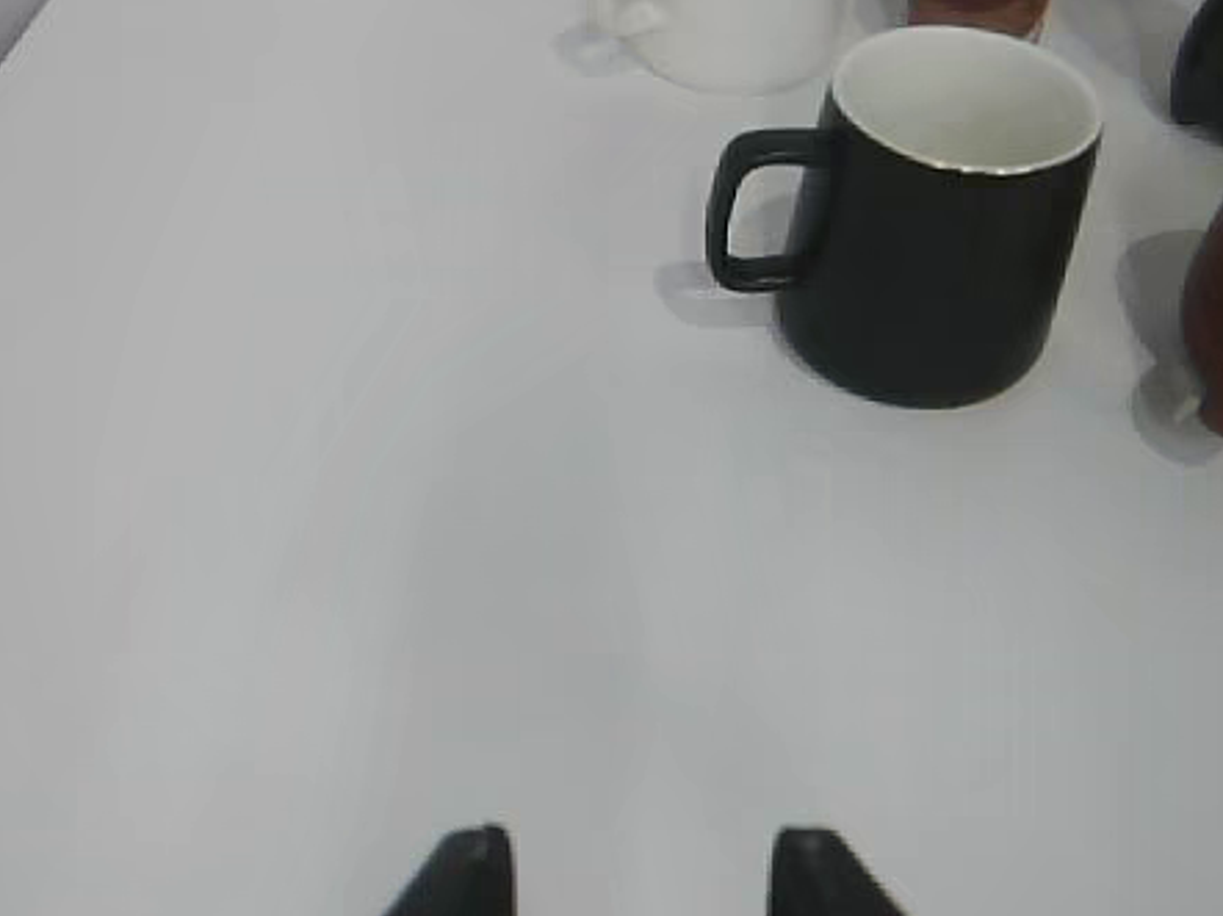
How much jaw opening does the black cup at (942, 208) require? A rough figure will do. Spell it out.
Four inches.
